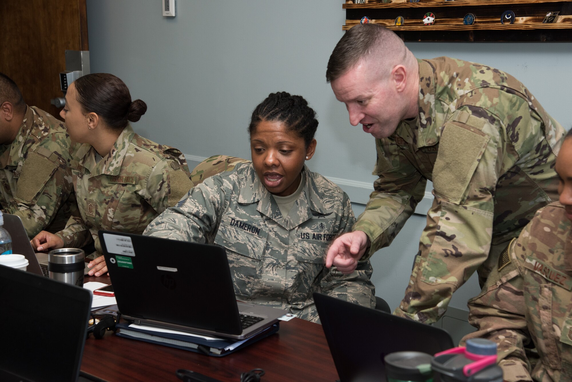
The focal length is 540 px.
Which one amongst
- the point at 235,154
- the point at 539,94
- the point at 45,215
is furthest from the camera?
the point at 235,154

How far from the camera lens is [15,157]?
2.69 m

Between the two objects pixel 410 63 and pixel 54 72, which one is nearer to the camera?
pixel 410 63

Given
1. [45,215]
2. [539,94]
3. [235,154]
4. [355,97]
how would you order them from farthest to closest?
[235,154], [45,215], [539,94], [355,97]

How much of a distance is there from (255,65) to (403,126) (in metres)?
1.60

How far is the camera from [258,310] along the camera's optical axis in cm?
139

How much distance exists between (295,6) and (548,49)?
4.17 ft

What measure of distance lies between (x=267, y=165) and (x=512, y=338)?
902mm

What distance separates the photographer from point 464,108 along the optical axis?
1292 mm

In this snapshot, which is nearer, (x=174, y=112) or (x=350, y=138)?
(x=350, y=138)

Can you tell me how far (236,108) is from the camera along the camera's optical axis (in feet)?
10.3

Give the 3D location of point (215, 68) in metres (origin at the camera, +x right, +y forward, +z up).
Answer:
(-0.42, 3.21, 0.73)

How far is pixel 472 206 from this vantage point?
123 cm

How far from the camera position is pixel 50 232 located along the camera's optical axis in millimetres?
2715

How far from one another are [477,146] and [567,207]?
9.2 inches

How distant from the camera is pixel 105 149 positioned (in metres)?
2.30

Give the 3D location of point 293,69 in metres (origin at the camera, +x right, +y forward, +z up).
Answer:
(0.04, 2.86, 0.65)

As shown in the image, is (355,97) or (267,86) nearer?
(355,97)

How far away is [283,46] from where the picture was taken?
288 cm

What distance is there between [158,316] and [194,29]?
2.37 metres

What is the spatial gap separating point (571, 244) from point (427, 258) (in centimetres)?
31

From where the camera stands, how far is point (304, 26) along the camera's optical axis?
2.79 metres

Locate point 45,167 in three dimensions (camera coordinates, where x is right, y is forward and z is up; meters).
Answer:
(-1.15, 2.56, 0.11)
